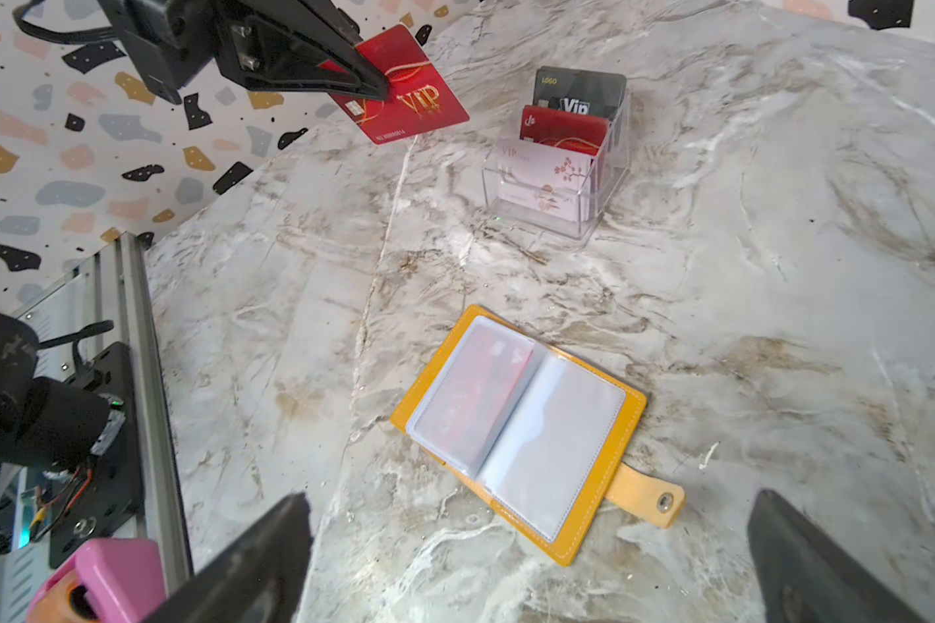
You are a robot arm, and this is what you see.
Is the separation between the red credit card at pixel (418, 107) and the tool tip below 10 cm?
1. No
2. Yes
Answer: 1
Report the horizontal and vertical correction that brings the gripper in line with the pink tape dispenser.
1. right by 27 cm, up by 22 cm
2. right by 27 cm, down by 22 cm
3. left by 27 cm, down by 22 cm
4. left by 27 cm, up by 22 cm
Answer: 3
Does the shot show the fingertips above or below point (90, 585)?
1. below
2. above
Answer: 2
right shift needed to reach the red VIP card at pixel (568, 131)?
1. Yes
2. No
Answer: 1
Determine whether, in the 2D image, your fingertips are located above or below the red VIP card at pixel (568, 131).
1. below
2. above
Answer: 1
